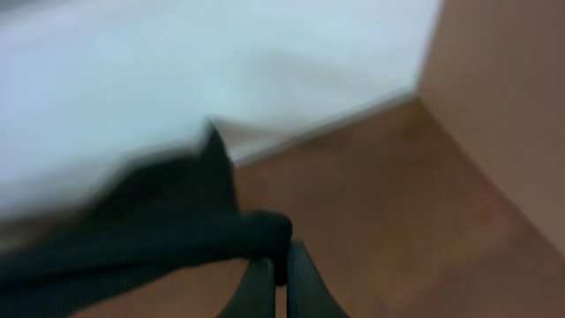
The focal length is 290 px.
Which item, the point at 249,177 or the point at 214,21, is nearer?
the point at 214,21

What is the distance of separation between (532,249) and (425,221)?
153 millimetres

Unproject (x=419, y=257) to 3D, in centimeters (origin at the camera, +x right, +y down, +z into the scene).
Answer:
(22.5, 16.1, 45.8)

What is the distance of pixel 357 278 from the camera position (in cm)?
45.7

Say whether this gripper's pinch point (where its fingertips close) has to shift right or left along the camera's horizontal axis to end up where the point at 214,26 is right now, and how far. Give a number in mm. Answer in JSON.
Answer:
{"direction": "left", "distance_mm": 83}

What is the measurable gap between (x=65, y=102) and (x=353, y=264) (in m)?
0.482

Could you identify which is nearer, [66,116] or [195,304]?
[66,116]

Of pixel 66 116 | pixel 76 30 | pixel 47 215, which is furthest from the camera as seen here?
pixel 47 215

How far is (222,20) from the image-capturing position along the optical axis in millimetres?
364

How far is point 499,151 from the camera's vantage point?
0.461 metres

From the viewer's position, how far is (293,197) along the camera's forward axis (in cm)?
55.2

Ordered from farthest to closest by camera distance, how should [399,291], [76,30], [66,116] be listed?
[399,291] → [66,116] → [76,30]

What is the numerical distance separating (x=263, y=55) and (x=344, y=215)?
30.7cm

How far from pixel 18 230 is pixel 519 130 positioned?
0.852 m

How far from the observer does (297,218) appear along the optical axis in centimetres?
52.7

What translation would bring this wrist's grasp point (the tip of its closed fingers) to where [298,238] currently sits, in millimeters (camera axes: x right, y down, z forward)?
(34, 108, 413)

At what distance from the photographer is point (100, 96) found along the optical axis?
383 mm

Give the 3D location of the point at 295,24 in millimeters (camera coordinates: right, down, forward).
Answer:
(22, -189, 404)

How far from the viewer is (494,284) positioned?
0.422 meters

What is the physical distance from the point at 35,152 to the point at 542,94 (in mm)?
695

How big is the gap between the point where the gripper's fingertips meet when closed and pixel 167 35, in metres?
0.349

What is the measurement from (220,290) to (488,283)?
0.418 metres

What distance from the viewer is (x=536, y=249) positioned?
17.22 inches

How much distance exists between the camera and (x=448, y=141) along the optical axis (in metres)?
0.563

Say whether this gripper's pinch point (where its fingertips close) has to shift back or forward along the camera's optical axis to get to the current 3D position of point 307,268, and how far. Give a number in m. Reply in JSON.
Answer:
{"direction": "back", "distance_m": 0.019}

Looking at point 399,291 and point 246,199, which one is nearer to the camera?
point 399,291

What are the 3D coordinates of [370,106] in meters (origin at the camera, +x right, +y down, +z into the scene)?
(0.194, -0.110, 0.616)
